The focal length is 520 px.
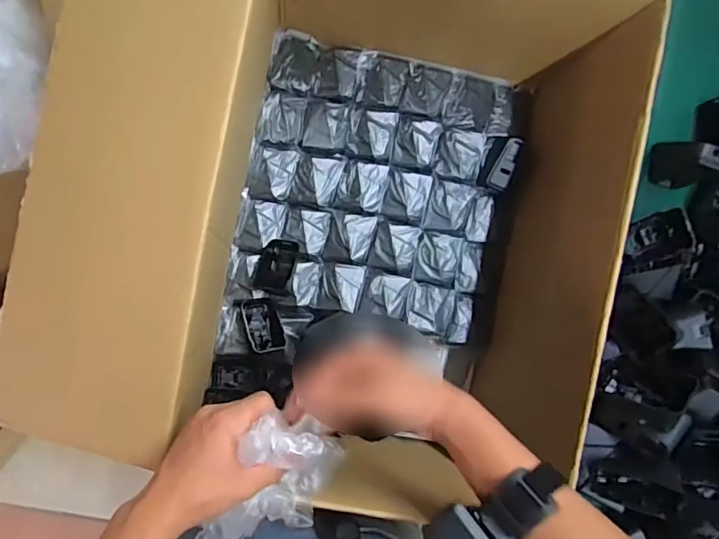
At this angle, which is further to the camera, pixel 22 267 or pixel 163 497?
pixel 22 267

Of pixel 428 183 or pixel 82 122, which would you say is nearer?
pixel 82 122

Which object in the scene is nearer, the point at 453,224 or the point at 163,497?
the point at 163,497

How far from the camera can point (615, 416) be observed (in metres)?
0.508

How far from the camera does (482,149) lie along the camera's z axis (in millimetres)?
713

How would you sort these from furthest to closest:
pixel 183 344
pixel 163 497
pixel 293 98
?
1. pixel 293 98
2. pixel 183 344
3. pixel 163 497

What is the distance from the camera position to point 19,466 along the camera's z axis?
1.137 m

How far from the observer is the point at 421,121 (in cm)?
70.2

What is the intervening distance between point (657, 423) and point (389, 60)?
508 millimetres

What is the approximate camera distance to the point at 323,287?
2.276ft

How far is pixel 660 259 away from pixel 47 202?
1.949ft

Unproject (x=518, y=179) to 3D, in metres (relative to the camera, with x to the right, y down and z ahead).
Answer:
(0.205, -0.116, 0.718)

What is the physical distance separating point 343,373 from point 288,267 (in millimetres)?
251

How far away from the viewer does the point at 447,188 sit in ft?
2.325

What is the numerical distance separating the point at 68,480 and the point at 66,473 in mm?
17

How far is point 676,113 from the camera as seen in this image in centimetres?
57.6

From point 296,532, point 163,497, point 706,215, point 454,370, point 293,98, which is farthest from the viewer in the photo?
point 454,370

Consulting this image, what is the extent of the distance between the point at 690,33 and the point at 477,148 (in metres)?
0.240

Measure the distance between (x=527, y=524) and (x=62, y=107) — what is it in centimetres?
52.7

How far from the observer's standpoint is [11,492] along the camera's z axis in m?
1.127

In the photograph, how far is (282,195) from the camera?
2.246 ft

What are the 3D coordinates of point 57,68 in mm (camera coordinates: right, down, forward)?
(-279, -185, 468)

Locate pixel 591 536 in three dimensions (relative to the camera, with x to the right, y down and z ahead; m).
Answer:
(0.151, 0.177, 0.354)
